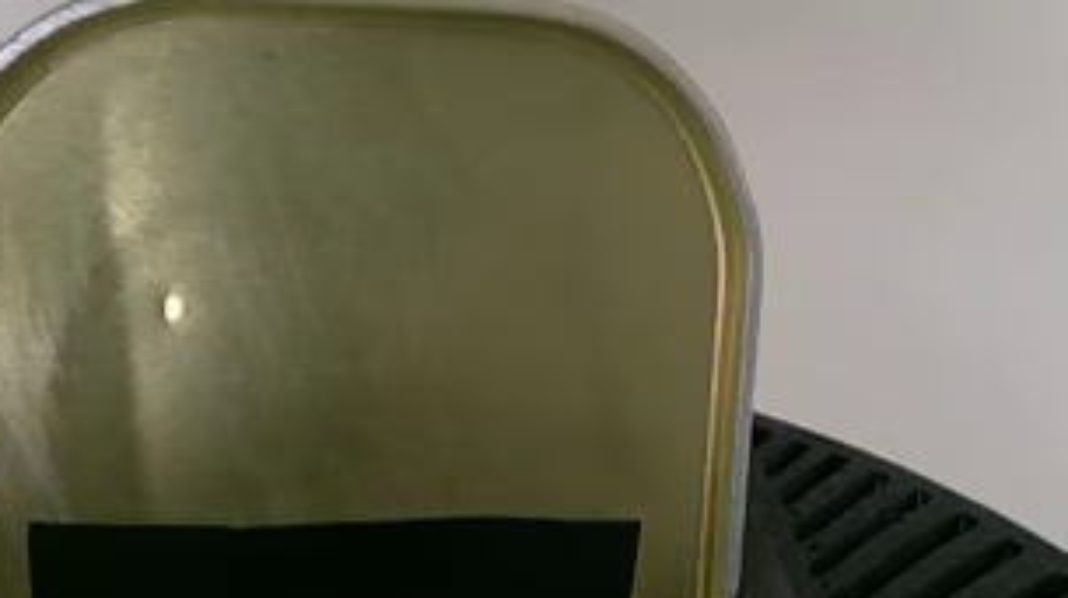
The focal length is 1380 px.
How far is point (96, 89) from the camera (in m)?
0.089
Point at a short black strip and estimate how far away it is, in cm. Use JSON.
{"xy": [330, 589], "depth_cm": 9.4}
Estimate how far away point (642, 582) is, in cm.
9.6
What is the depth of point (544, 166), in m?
0.092
